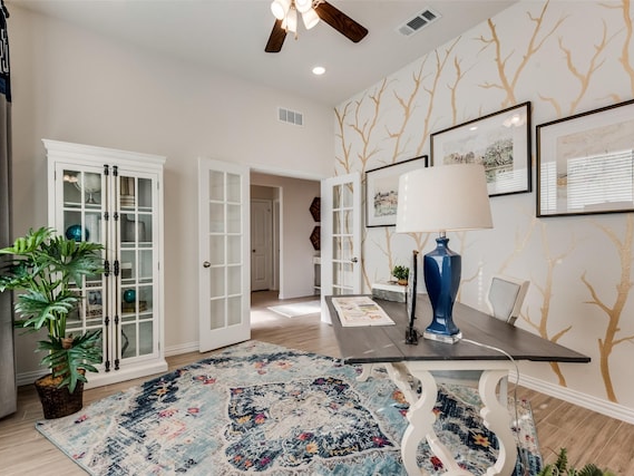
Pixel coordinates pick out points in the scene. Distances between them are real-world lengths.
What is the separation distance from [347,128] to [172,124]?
7.18 feet

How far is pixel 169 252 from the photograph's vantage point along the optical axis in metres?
3.16

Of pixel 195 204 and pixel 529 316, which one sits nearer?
pixel 529 316

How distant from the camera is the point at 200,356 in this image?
3.12 m

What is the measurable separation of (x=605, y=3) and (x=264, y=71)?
2.86m

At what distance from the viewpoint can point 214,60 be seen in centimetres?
326

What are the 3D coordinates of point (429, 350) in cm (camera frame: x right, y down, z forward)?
(45, 45, 126)

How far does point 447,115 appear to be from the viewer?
3030 mm

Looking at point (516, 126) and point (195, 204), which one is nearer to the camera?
point (516, 126)

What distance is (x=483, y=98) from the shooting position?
9.01 ft

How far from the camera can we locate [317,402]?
7.12ft

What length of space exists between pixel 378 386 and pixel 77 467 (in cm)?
186

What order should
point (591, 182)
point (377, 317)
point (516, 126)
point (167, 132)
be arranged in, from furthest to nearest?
point (167, 132)
point (516, 126)
point (591, 182)
point (377, 317)

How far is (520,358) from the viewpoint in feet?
3.89

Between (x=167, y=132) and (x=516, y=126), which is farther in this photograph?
(x=167, y=132)

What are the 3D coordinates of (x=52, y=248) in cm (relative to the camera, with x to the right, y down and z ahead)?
(-171, 7, 204)

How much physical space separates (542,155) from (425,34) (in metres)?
1.52

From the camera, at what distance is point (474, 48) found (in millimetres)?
2789

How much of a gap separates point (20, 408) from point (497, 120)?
4.17 meters

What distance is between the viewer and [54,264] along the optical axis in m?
1.99

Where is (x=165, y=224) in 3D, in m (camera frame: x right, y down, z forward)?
(-1.50, -0.13, 3.12)

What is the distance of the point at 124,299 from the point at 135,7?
7.75 feet

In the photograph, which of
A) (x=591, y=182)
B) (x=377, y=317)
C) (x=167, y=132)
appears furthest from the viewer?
(x=167, y=132)
